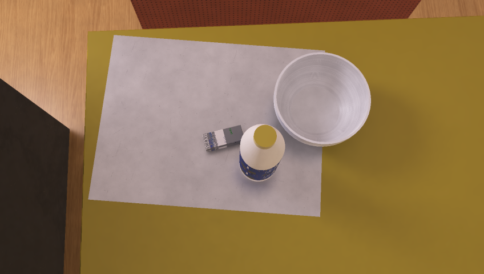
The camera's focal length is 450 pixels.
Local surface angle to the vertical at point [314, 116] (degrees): 90 degrees
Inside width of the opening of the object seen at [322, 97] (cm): 14.8 centimetres
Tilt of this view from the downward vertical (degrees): 14 degrees
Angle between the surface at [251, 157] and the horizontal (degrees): 63 degrees
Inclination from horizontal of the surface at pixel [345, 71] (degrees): 77 degrees
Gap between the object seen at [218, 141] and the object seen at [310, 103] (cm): 6.4 centimetres
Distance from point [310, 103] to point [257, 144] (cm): 23.4 centimetres
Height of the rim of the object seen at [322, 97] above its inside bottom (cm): 6.6 centimetres
